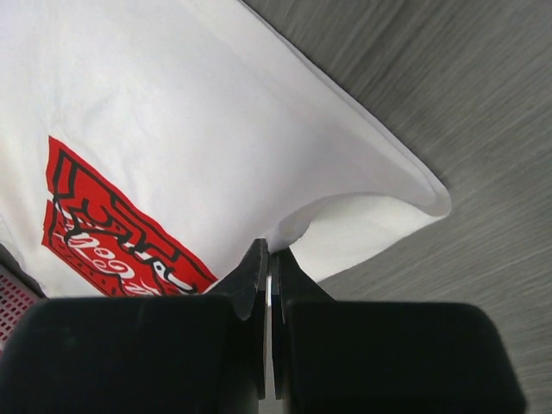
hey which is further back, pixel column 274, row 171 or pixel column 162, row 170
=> pixel column 162, row 170
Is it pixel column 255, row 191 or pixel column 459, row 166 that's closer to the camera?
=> pixel column 459, row 166
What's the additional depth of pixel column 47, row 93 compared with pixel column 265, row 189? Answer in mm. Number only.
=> 45
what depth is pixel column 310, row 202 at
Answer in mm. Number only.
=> 233
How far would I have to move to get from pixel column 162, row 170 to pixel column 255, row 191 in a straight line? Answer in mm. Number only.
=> 87
